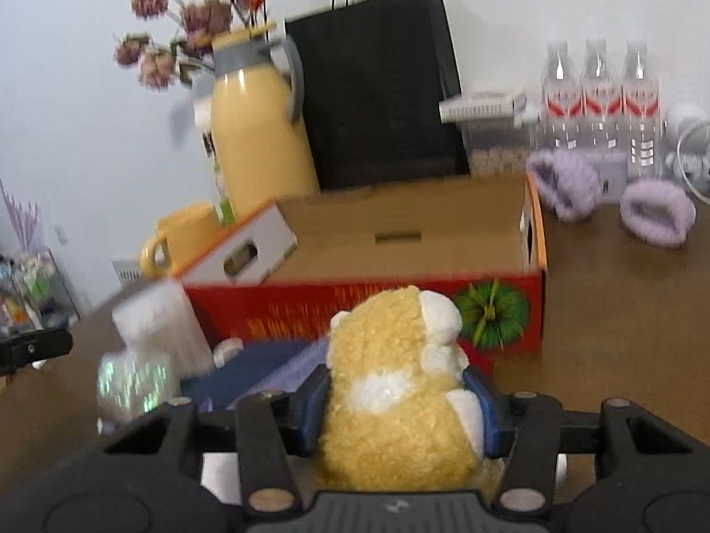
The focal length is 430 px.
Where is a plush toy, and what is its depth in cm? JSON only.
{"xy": [403, 423], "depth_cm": 9.7}
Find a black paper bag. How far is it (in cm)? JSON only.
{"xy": [380, 70], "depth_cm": 57.7}
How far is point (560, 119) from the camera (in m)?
0.575
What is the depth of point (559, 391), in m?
0.260
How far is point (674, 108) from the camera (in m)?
0.514
